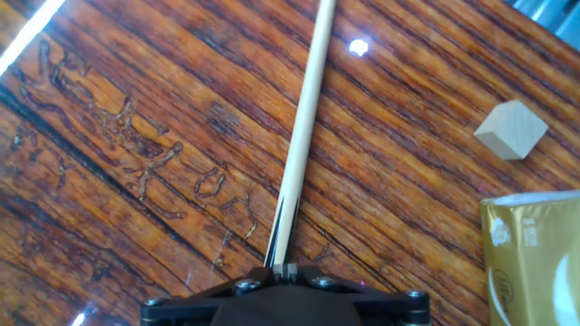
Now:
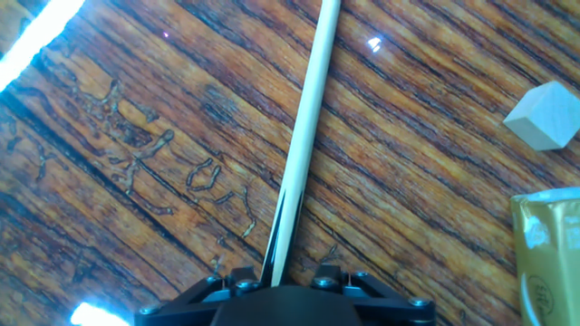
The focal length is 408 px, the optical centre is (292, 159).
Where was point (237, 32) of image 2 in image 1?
[239, 54]
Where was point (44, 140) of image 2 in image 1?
[64, 152]
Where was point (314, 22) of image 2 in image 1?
[307, 44]
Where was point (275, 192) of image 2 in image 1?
[274, 197]
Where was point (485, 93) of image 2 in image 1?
[458, 109]
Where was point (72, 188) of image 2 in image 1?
[89, 196]
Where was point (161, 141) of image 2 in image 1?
[171, 152]
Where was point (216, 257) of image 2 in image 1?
[221, 257]
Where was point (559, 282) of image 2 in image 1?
[519, 275]
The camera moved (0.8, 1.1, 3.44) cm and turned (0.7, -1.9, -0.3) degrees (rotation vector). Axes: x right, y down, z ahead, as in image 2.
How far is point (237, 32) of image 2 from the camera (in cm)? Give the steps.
Match in image 1: (239, 54)
Lens distortion: small
Without the rotation = (239, 54) rotated by (-0.7, 1.9, 0.3) degrees = (253, 59)
Disparity in y = 59 - 32 = 27 px
Pixels from centre = 59 - 159 = -100 px
Depth = (focal length * move down - pixels from centre * move ahead) / disparity = (408 * 1.1 - (-100) * 3.44) / 27 = (448.8 - (-344)) / 27 = 792.8 / 27 = 29.4 cm
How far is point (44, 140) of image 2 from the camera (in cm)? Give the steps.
Match in image 1: (64, 152)
Lens distortion: small
Without the rotation = (64, 152) rotated by (-0.7, 1.9, 0.3) degrees = (81, 156)
Disparity in x = 81 - 44 = 37 px
Pixels from centre = 81 - 292 = -211 px
Depth = (focal length * move right - pixels from centre * move ahead) / disparity = (408 * 0.8 - (-211) * 3.44) / 37 = (326.4 - (-725.84)) / 37 = 1052.24 / 37 = 28.4 cm
